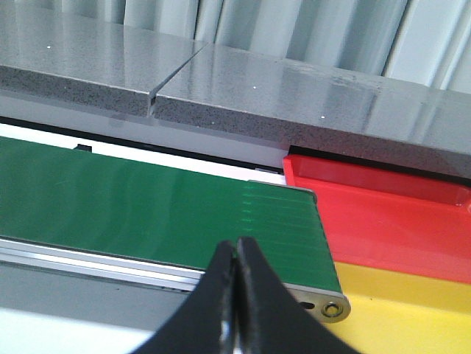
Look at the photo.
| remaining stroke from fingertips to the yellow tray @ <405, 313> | 17.4 cm. |
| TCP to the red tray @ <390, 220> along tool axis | 33.8 cm. |
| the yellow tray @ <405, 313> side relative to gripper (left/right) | Right. |
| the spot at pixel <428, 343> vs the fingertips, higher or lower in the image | Lower. |
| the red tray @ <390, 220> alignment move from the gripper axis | Right: 21.3 cm and down: 16.9 cm. |
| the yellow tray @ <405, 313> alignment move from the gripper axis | Right: 16.1 cm and down: 17.8 cm. |
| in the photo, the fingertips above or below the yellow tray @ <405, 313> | Above. |
